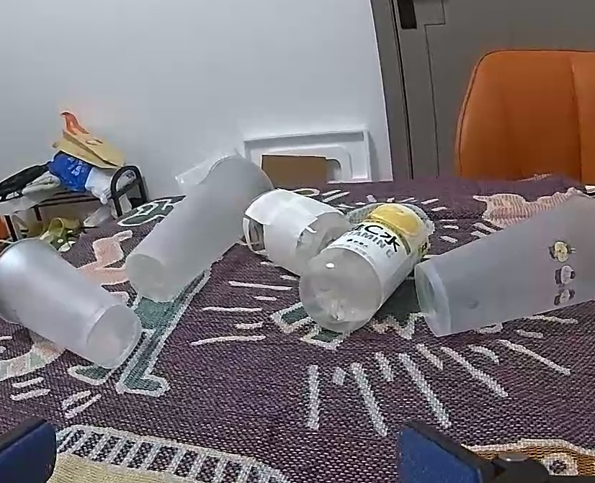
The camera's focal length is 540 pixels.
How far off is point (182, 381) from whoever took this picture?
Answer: 0.374 m
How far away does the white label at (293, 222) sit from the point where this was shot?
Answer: 0.473 m
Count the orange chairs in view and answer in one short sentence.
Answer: There is one orange chair in view.
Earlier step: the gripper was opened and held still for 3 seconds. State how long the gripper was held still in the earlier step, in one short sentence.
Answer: The gripper was held still for 3 seconds.
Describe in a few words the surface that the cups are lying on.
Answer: A table with a patterned purple cloth
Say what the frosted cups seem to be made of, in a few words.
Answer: Translucent plastic
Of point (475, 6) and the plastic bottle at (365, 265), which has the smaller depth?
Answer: The plastic bottle at (365, 265)
